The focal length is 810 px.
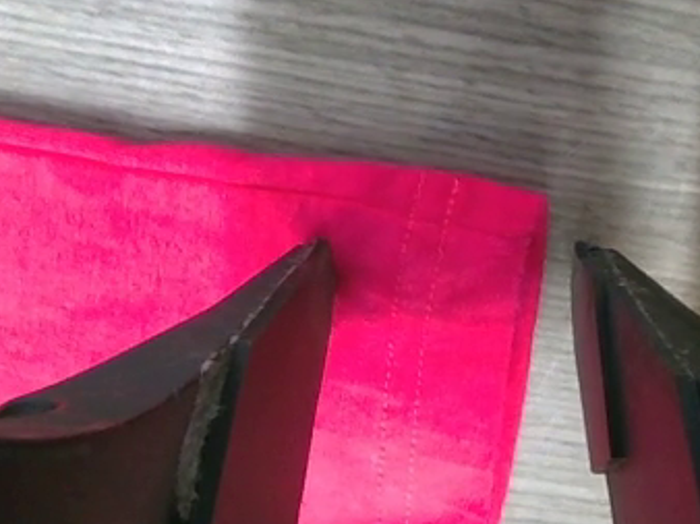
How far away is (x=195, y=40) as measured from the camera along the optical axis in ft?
0.459

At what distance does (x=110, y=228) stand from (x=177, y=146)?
0.067ft

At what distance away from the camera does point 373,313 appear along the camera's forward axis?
157mm

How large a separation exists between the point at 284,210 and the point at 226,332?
49mm

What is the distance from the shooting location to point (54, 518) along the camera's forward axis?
6.0cm

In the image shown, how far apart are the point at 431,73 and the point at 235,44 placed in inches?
1.34

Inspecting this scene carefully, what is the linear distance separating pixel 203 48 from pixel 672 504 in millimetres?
102

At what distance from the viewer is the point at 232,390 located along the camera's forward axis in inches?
3.80

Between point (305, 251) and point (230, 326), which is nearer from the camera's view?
point (230, 326)

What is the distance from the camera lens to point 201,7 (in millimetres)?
137

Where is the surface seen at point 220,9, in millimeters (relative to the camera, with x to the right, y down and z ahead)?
(-22, -43, 137)

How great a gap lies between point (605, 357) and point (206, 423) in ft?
0.219

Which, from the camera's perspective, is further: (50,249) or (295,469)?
(50,249)

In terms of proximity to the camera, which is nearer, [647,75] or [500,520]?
[647,75]

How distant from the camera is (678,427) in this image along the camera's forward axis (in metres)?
0.083

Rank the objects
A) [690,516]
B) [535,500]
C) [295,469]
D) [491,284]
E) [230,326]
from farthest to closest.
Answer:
[535,500] → [491,284] → [295,469] → [230,326] → [690,516]

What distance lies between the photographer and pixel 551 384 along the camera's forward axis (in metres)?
0.164

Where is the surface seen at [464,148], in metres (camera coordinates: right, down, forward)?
(0.021, -0.020, 0.144)

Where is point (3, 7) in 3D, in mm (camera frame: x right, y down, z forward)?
(-58, -43, 141)

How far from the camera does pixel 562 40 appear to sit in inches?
5.26

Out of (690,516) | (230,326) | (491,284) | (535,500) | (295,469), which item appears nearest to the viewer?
(690,516)

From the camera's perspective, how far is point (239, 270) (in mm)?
155

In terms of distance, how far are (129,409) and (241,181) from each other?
0.074 m
